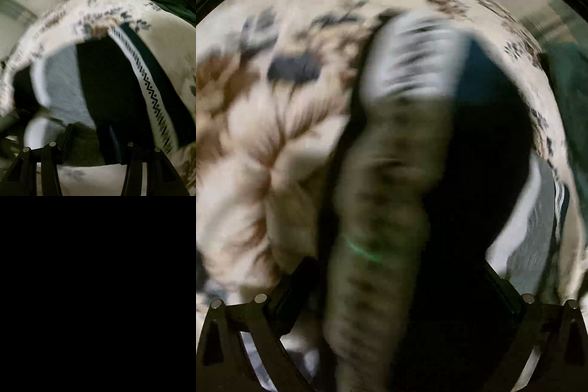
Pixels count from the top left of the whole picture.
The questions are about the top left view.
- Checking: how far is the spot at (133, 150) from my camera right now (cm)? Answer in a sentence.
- The spot at (133, 150) lies at roughly 6 centimeters from the camera.
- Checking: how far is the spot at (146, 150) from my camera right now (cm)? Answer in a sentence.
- The spot at (146, 150) lies at roughly 6 centimeters from the camera.
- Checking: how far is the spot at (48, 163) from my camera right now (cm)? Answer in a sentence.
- The spot at (48, 163) lies at roughly 4 centimeters from the camera.
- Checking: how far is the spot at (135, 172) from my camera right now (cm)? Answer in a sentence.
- The spot at (135, 172) lies at roughly 4 centimeters from the camera.
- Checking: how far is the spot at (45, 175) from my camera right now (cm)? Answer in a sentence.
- The spot at (45, 175) lies at roughly 3 centimeters from the camera.
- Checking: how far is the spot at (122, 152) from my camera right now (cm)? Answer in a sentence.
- The spot at (122, 152) lies at roughly 6 centimeters from the camera.
